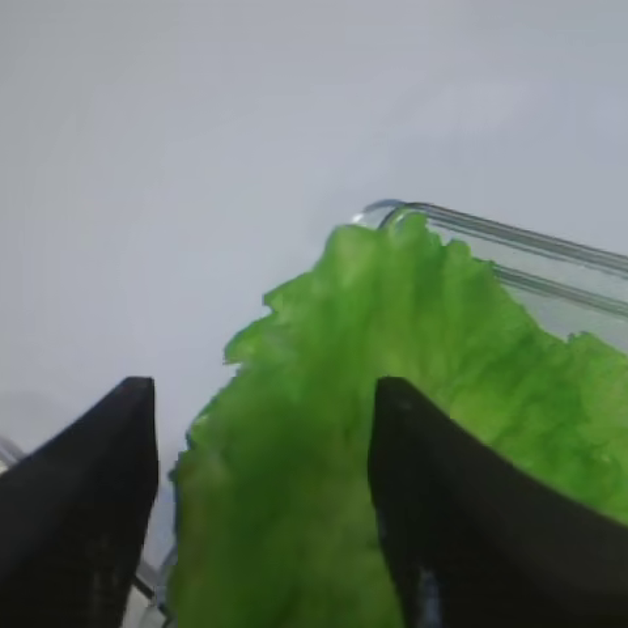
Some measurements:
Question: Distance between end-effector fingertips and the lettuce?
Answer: About 26 mm.

